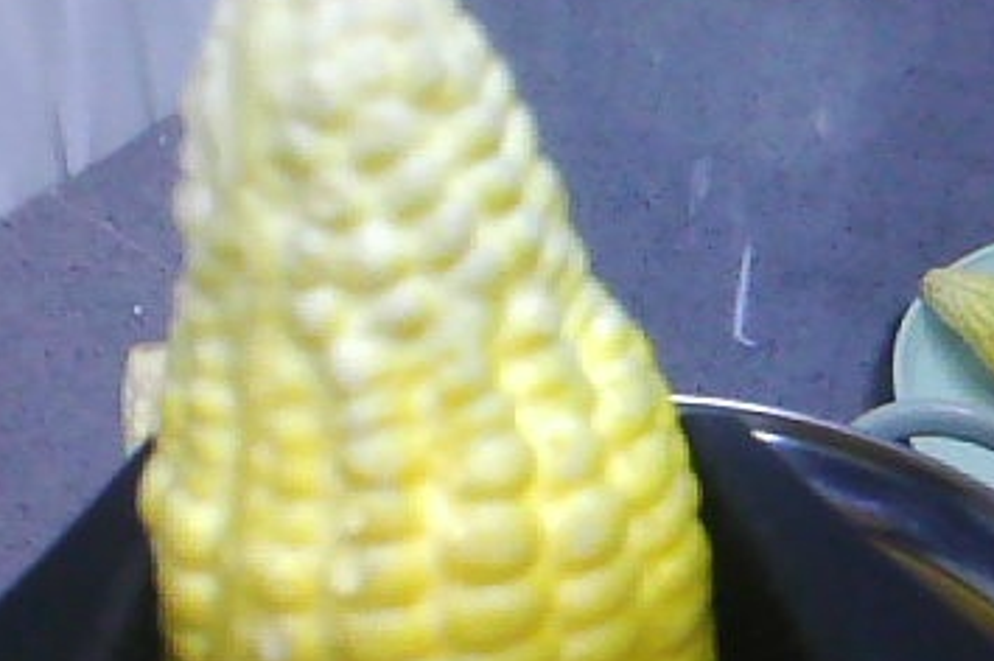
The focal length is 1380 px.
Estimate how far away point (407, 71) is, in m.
0.09
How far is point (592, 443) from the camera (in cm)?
9.0
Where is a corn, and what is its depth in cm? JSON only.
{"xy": [418, 480], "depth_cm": 8.6}
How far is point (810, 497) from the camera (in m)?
0.10
